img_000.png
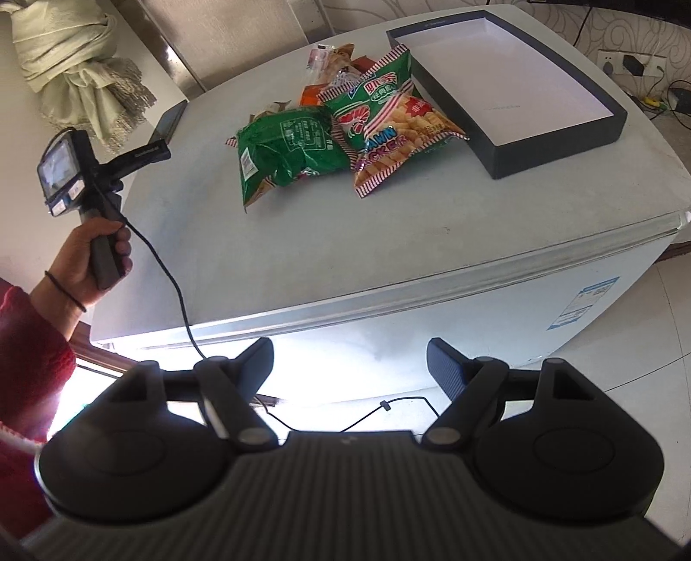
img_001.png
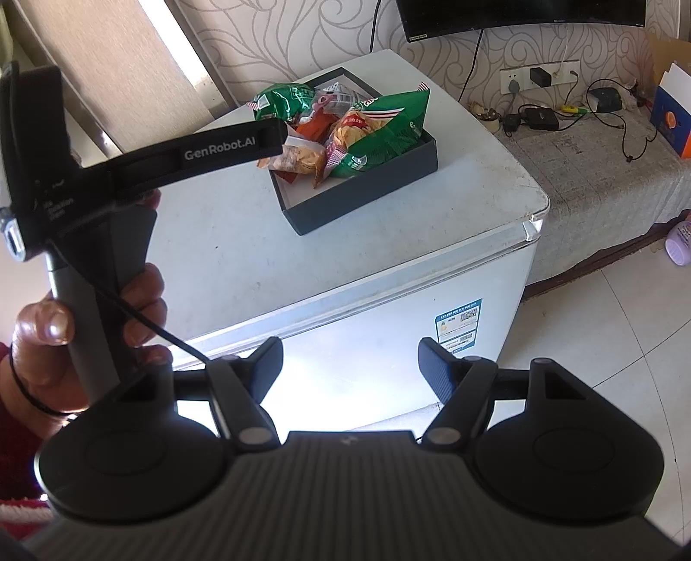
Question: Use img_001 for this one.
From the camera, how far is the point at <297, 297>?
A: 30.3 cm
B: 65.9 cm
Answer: A

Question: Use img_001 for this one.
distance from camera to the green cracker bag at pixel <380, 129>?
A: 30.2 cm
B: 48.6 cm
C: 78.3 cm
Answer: A

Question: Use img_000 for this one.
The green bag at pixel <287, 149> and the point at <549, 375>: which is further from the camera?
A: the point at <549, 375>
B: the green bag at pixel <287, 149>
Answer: B

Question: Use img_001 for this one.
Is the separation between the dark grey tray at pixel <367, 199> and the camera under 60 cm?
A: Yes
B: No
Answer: A

